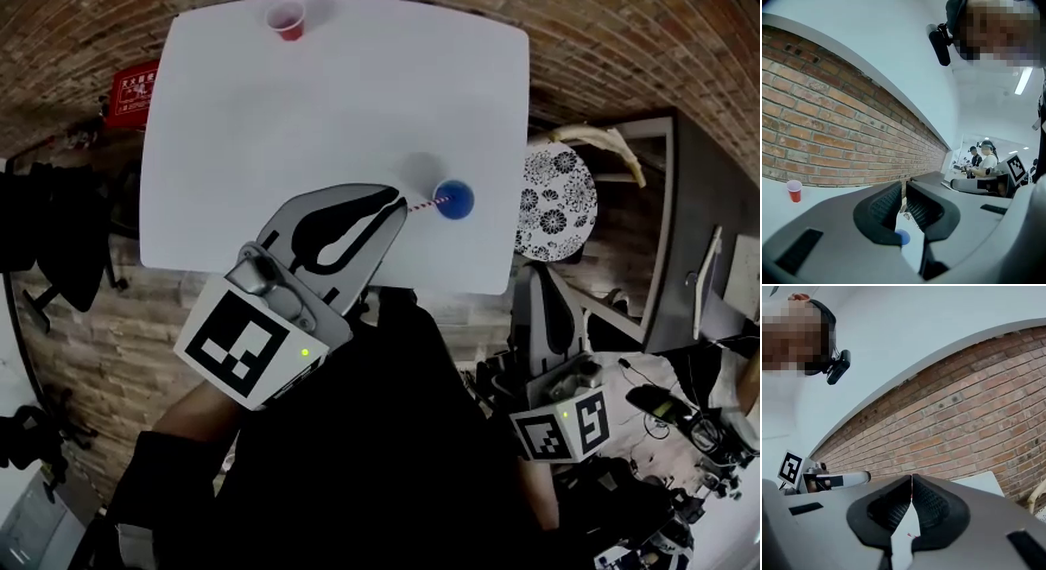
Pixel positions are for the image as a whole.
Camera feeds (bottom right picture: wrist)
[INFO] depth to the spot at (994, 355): 369 mm.
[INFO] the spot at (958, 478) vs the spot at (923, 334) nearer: The spot at (923, 334).
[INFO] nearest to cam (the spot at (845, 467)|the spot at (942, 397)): The spot at (942, 397).
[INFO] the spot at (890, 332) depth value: 498 mm.
